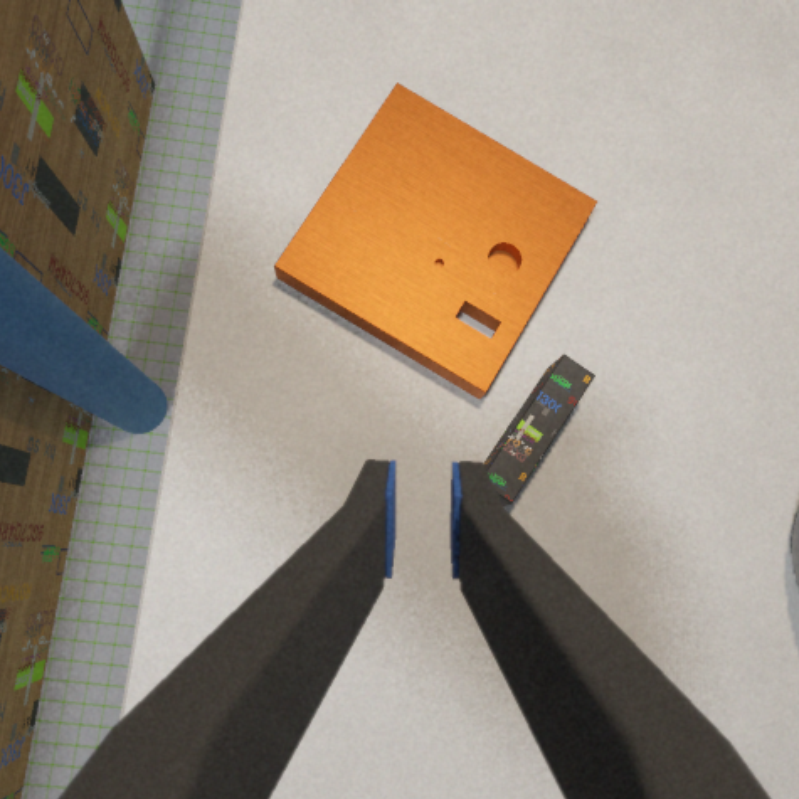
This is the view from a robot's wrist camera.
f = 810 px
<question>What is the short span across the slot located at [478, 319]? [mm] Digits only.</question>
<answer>11</answer>
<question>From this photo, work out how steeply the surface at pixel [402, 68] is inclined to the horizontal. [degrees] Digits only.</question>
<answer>0</answer>
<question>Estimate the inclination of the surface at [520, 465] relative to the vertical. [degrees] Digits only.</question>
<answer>90</answer>
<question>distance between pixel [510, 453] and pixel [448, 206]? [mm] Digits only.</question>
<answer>135</answer>
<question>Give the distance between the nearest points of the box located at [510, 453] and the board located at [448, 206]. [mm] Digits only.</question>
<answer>20</answer>
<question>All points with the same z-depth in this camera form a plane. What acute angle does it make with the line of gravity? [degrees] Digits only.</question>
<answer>79</answer>
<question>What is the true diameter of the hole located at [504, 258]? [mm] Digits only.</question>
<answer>18</answer>
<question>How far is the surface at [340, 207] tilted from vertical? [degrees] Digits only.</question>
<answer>90</answer>
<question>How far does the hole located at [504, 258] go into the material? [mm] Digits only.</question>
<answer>12</answer>
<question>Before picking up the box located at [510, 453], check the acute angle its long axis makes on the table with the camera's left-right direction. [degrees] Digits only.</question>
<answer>55</answer>
